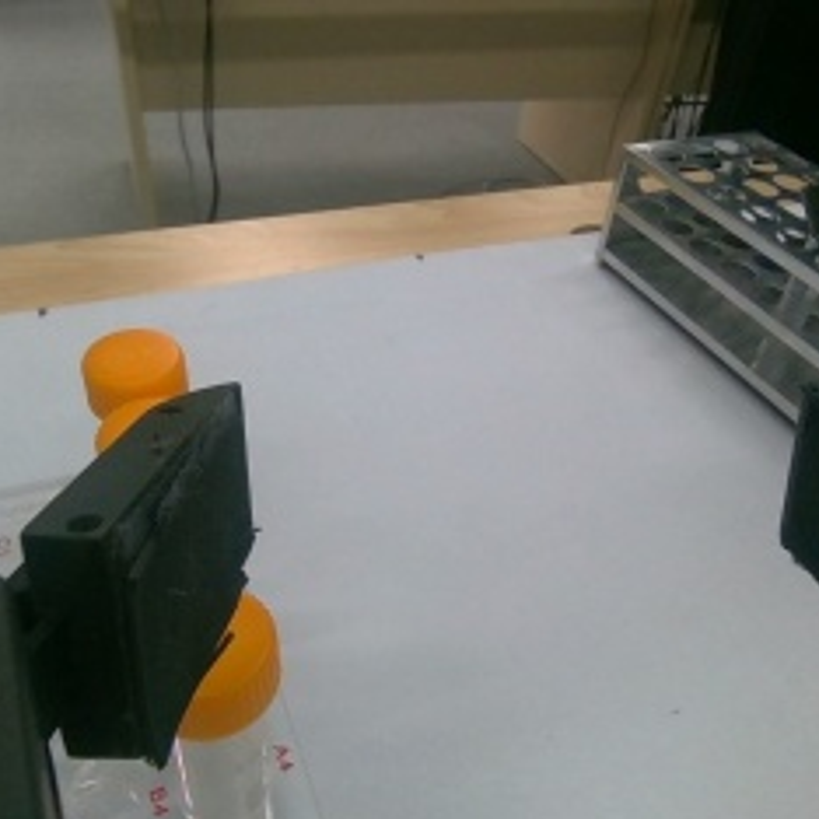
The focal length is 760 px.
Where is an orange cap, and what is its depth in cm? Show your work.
Position in the image: (243, 680)
Edge pixels: (213, 740), (271, 617)
Size in the image = sqrt((271 - 213)^2 + (740 - 617)^2) = 136 px
Real size: about 2.0 cm
Distance = focal length * real size / size in the image = 760 * 2.0 / 136 = 11.2 cm
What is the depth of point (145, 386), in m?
0.156
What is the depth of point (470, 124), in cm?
244.5
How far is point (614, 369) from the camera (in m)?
0.380
